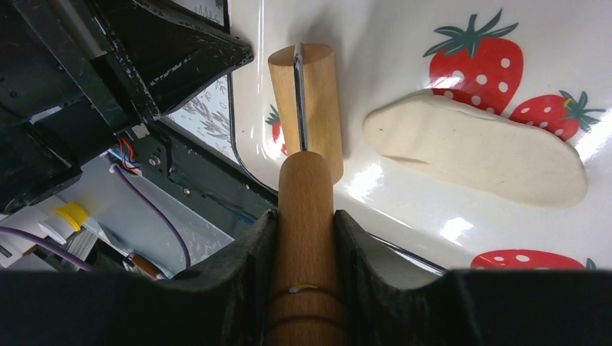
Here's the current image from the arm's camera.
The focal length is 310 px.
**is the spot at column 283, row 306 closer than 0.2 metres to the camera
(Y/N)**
Y.

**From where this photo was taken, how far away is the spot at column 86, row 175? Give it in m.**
0.556 metres.

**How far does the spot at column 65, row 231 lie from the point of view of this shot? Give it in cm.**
67.1 centimetres.

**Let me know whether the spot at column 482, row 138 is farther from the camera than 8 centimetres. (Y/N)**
Y.

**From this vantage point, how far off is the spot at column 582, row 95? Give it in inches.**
6.1 inches.

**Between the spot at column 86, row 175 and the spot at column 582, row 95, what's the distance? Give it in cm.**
67.2 centimetres.

